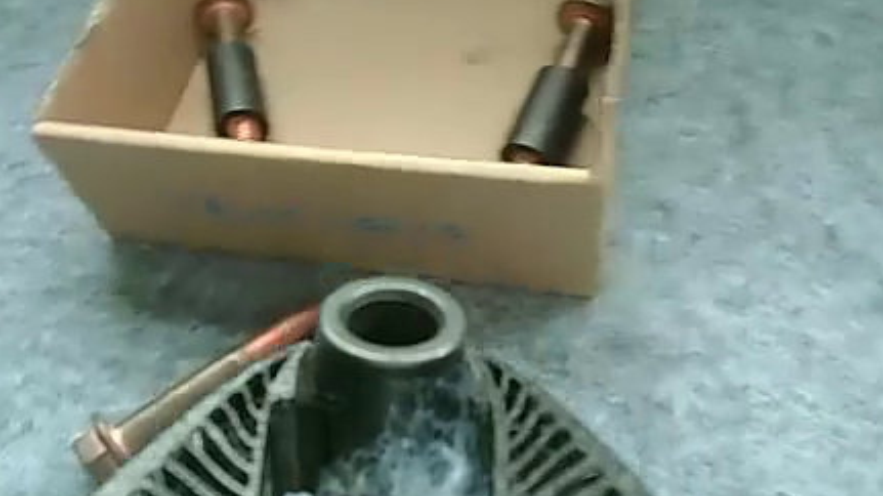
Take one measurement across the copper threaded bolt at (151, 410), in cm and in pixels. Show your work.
Real size: about 6.2 cm
Edges: (80, 462), (284, 317)
Apparent size = sqrt((284 - 80)^2 + (462 - 317)^2) = 250 px
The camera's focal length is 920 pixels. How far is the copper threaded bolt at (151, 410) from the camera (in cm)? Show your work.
Distance = focal length * real size / apparent size = 920 * 6.2 / 250 = 22.8 cm
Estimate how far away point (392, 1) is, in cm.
33.6
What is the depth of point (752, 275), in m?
0.252
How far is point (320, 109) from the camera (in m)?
0.308
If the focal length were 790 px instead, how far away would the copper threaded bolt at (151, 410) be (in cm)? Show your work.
Distance = focal length * real size / apparent size = 790 * 6.2 / 250 = 19.6 cm
